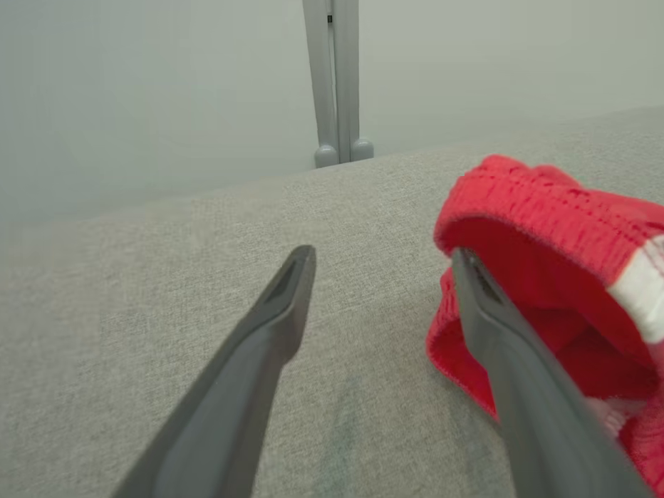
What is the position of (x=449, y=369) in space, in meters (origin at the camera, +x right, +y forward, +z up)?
(0.050, 0.143, -0.051)

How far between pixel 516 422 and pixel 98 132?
601 millimetres

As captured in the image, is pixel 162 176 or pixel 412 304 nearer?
pixel 412 304

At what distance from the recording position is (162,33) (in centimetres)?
44.7

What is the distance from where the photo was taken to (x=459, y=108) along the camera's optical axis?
24.55 inches

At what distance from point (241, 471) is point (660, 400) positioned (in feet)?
0.37

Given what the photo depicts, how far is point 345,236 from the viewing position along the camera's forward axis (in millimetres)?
233

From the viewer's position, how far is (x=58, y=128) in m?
0.49

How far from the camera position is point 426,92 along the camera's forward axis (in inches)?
23.12

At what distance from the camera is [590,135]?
335mm

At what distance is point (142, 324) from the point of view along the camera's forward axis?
0.640 ft

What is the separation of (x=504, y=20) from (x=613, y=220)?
0.64 meters

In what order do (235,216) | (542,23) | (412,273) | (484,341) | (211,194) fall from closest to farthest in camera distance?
(484,341) < (412,273) < (235,216) < (211,194) < (542,23)

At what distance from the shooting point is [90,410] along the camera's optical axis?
0.537ft

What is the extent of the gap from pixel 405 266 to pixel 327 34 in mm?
433

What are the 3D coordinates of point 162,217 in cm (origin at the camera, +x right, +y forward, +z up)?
(-12.5, 27.3, 2.4)

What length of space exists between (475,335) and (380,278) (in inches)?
4.86

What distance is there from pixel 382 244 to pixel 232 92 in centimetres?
40.6

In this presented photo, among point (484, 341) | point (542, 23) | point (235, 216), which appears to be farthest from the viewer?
point (542, 23)

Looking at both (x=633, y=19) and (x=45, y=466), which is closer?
(x=45, y=466)

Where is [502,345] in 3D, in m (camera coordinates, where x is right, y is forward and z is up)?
(0.036, 0.069, -0.020)

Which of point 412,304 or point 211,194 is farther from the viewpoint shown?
point 211,194

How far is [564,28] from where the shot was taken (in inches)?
22.28
